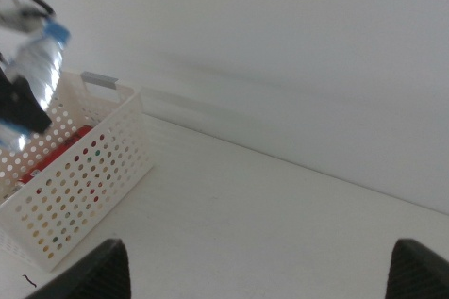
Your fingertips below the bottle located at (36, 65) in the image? Yes.
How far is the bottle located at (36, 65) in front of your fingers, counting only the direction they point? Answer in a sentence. Moving straight along its axis, the tool tip reaches the level of the bottle located at (36, 65) after 0.380m.
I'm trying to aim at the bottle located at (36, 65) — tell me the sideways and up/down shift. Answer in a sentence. The sideways and vertical offset from the gripper's axis to the bottle located at (36, 65) is 0.230m to the left and 0.006m up.
